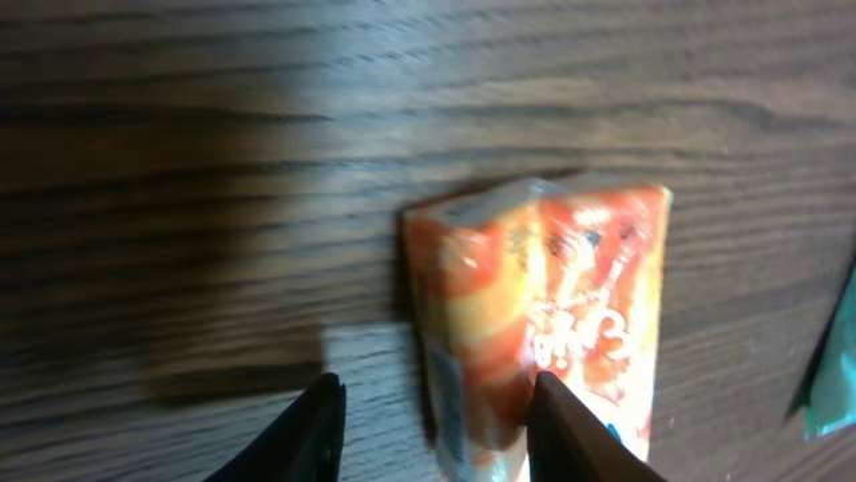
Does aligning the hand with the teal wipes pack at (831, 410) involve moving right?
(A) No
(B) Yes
B

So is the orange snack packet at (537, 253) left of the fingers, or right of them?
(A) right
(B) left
A

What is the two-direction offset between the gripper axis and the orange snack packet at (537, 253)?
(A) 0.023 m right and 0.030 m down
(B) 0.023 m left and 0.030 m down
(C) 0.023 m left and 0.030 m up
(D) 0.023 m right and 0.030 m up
D

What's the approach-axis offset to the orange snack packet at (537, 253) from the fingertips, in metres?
0.009 m

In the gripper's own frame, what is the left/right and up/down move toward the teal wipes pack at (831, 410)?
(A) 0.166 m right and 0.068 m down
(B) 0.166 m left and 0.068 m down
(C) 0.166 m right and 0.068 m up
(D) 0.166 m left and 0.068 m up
A

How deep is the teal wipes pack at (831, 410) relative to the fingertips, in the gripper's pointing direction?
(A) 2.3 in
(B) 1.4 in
A

